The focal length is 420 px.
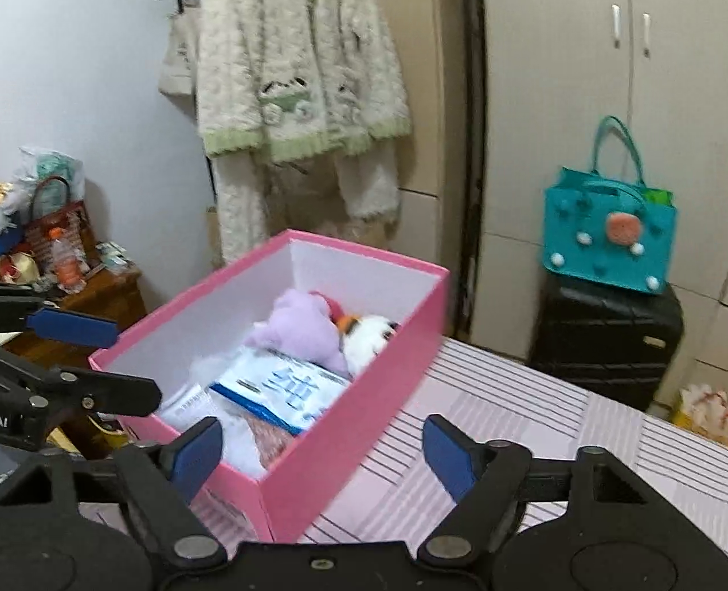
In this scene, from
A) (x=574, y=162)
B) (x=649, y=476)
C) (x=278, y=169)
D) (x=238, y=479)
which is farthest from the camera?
(x=278, y=169)

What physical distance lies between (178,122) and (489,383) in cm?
137.6

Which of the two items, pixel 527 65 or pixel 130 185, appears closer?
pixel 527 65

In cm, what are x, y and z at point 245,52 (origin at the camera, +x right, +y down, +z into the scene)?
(-23.4, -51.7, 76.6)

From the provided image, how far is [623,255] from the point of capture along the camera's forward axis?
2.572 feet

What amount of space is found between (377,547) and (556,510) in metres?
0.326

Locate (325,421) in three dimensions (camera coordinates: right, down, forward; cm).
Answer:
(-2.4, 8.0, 26.2)

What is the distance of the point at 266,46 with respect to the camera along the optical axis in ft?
2.643

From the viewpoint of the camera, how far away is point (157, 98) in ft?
3.992

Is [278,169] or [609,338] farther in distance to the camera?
[278,169]

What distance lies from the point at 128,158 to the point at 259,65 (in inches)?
27.11

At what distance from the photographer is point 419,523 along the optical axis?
30.0cm

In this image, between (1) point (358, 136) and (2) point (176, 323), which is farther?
(1) point (358, 136)

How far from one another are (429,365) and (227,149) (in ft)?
2.112

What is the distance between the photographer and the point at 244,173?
93.8 cm

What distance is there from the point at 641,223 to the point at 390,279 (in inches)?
24.03

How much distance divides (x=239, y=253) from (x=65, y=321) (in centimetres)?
84.0

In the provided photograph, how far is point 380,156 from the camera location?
1.219 meters

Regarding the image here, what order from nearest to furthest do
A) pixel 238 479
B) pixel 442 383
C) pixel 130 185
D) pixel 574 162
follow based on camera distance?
pixel 238 479 < pixel 442 383 < pixel 574 162 < pixel 130 185

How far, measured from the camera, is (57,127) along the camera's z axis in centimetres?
97.3

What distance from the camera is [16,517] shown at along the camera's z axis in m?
0.044

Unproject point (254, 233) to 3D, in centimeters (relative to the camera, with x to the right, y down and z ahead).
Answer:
(-26.5, -15.5, 101.7)

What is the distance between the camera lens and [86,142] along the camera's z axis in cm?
107.3
